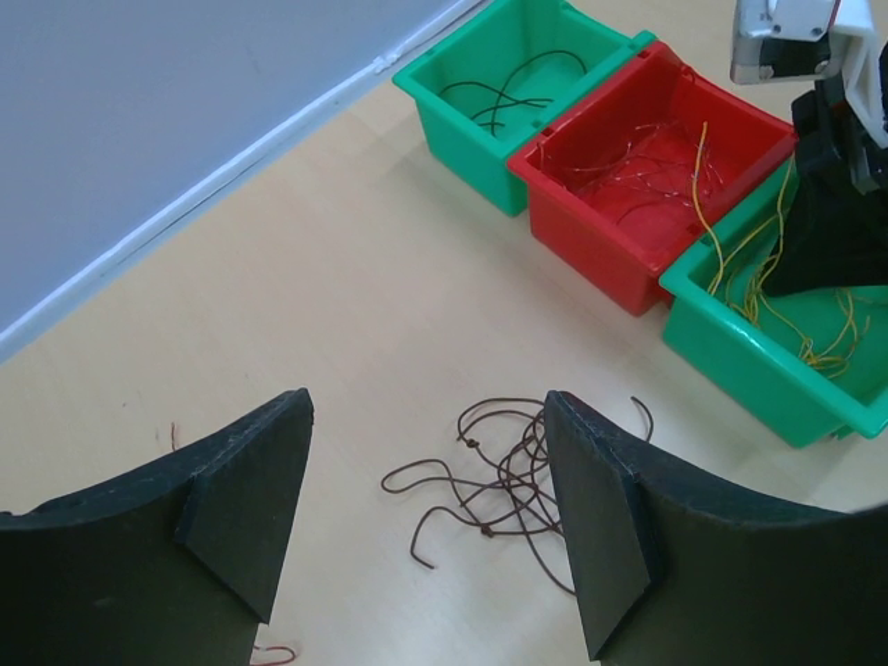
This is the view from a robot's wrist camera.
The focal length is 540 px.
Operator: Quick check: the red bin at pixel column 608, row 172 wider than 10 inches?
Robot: nope
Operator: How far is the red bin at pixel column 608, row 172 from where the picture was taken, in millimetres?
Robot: 406 millimetres
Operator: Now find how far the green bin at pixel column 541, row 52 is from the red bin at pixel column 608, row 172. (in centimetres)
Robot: 14 centimetres
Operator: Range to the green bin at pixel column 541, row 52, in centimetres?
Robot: 46 centimetres
